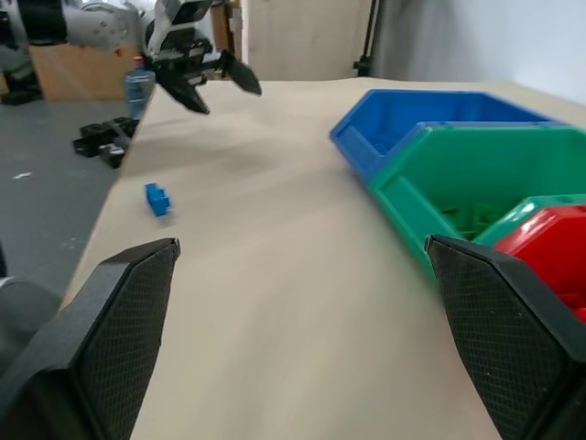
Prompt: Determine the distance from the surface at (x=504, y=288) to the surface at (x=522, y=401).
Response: approx. 20 millimeters

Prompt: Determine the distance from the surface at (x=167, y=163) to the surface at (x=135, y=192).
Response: approx. 65 millimeters

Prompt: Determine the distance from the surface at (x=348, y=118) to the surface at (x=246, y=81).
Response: approx. 135 millimeters

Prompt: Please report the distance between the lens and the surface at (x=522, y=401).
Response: approx. 64 millimeters

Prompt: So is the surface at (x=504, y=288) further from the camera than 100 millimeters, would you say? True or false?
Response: false

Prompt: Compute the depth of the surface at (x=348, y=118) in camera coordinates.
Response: approx. 385 millimeters

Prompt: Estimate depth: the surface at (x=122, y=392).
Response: approx. 66 millimeters

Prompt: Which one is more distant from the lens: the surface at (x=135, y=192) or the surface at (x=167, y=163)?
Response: the surface at (x=167, y=163)

